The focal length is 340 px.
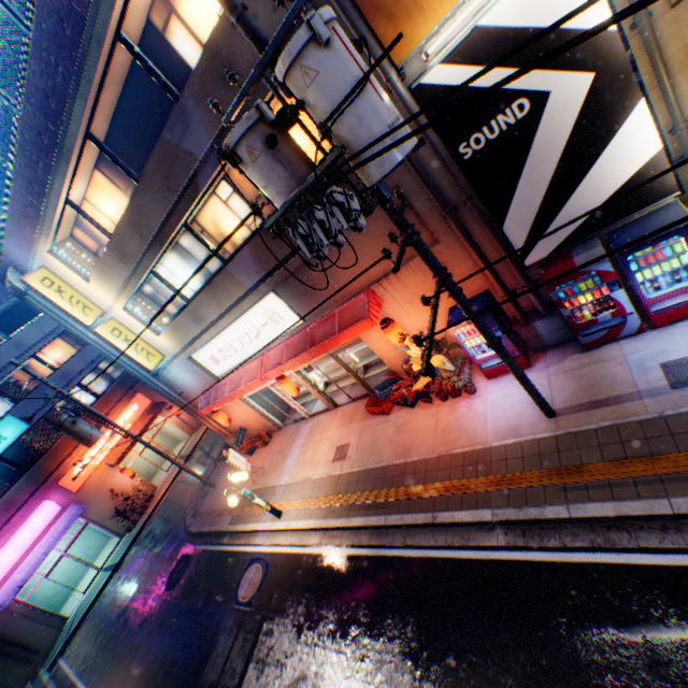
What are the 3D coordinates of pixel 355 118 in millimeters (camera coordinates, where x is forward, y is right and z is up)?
(3807, 125, 2492)

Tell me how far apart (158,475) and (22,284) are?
17716 millimetres

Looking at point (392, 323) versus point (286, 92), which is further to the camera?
point (392, 323)

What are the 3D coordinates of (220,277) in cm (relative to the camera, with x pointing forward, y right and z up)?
(1074, -384, 206)

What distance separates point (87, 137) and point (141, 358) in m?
7.99

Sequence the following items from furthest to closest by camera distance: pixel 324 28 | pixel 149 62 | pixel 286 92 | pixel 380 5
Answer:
pixel 149 62 → pixel 380 5 → pixel 286 92 → pixel 324 28

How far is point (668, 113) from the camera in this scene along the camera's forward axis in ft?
25.7

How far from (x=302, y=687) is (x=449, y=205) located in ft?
34.9

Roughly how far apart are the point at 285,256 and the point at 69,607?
25.3 m

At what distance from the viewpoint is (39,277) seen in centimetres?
1255

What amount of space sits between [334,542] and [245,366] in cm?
696

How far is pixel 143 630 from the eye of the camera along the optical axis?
522 inches

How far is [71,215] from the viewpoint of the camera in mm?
11641

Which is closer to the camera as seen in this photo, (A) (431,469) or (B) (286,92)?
(B) (286,92)

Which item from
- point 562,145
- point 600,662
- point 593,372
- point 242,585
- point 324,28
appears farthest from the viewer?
point 242,585

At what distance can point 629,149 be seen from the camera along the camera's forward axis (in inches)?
228

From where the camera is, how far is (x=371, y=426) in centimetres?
1160

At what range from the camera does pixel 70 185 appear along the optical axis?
400 inches

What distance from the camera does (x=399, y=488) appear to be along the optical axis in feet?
29.2

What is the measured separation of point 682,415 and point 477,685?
5487 millimetres

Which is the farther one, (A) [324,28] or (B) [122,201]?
(B) [122,201]

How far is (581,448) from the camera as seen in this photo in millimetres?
6504

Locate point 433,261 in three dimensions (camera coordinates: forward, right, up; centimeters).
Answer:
(570, 149, 136)
